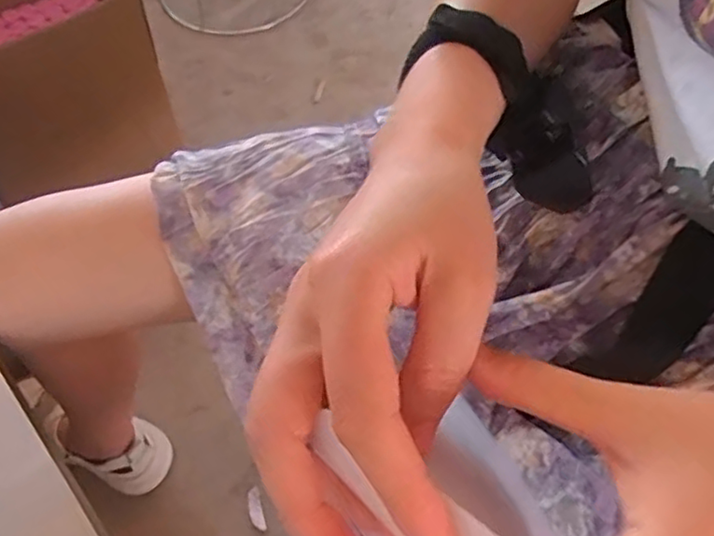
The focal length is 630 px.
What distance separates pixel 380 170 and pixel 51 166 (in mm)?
992

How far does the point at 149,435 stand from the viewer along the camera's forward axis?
822 mm

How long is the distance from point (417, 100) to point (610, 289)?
0.147 m

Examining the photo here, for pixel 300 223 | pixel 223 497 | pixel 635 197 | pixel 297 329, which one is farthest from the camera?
pixel 223 497

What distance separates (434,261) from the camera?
19.9 cm

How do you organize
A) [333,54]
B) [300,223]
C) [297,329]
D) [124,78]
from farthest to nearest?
[333,54]
[124,78]
[300,223]
[297,329]

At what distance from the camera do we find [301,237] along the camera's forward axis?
39.0cm

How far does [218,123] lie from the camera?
4.110ft

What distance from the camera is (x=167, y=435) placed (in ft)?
2.866

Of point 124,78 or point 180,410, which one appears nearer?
point 180,410

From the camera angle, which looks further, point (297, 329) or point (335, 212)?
point (335, 212)

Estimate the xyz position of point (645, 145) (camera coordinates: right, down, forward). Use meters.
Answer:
(0.142, -0.062, 0.319)

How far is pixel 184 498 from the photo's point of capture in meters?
0.834

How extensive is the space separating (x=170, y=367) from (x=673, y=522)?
818mm

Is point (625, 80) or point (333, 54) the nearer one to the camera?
point (625, 80)

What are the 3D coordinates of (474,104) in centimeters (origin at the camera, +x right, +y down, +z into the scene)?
(4.7, -6.6, 25.3)

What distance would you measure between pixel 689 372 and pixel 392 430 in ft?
0.682

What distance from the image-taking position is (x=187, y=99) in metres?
1.266

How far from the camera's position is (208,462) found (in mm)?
864

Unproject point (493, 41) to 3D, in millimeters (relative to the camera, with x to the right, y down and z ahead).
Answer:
(62, -104, 287)

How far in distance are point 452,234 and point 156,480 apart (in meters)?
0.758

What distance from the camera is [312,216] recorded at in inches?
15.44

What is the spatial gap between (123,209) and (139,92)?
703mm
